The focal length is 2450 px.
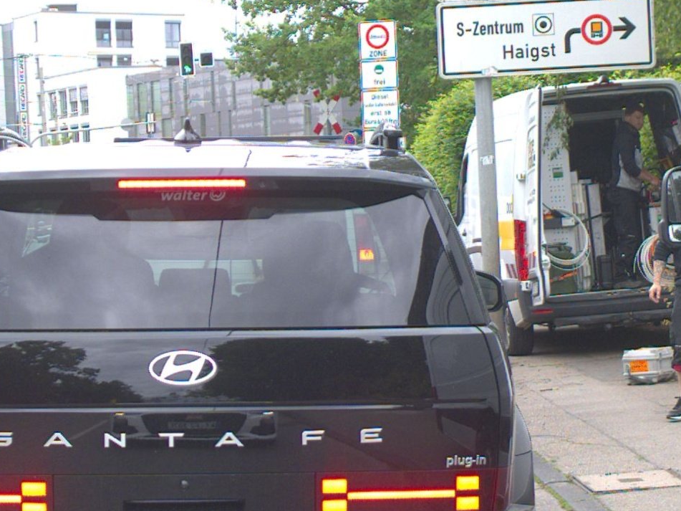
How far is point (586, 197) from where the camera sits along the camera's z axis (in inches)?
919

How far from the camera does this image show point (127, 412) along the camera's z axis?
5.65 meters

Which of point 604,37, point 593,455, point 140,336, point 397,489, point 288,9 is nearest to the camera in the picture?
point 397,489

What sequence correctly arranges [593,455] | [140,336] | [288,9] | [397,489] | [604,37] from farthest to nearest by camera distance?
[288,9] → [604,37] → [593,455] → [140,336] → [397,489]

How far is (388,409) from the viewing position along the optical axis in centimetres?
600

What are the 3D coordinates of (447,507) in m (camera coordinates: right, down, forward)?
(0.26, 0.62, 6.06)

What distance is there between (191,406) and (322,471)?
37 cm

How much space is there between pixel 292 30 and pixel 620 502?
170 feet

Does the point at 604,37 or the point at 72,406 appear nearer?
the point at 72,406

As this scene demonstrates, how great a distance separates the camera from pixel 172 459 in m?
5.89

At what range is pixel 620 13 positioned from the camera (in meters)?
22.8

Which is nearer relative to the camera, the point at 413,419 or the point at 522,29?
the point at 413,419

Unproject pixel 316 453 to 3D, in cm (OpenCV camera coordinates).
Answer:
(-6, 48, 599)

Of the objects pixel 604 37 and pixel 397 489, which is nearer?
pixel 397 489

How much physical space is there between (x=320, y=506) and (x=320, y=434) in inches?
6.8

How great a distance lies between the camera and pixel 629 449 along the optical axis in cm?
1527

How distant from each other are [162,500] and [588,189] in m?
17.6

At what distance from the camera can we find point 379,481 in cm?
599

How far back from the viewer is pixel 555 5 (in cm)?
2291

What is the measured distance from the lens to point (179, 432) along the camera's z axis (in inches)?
236

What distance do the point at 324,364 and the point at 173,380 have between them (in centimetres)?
40

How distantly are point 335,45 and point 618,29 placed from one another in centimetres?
3916

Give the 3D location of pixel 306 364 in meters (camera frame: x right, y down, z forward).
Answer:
(-0.09, 0.27, 6.09)
